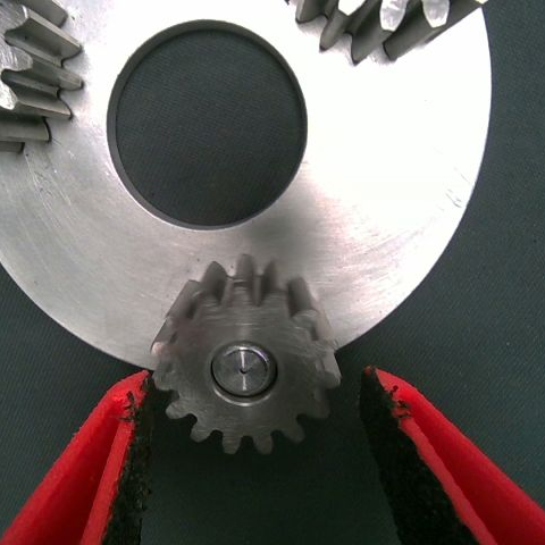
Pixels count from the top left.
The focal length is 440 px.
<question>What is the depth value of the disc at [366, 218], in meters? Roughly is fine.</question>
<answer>Approximately 0.11 m.</answer>
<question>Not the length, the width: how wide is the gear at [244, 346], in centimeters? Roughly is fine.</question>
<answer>Approximately 4 cm.</answer>
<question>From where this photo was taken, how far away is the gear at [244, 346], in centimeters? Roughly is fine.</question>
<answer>Approximately 9 cm.</answer>
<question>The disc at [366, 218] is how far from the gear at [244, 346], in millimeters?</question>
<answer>Approximately 48 mm.</answer>
